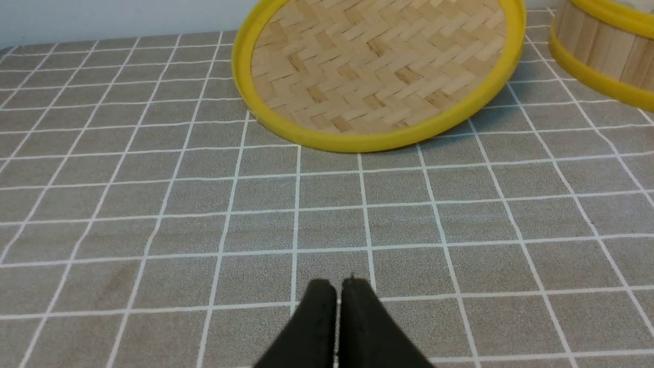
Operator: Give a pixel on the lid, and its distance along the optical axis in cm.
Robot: (379, 61), 45.6 cm
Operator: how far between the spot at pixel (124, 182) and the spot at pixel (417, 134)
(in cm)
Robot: 22.6 cm.
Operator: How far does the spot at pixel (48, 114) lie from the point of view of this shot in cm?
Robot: 45.7 cm.
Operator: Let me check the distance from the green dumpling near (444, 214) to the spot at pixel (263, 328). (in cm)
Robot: I can't answer that: there isn't a green dumpling in the photo.
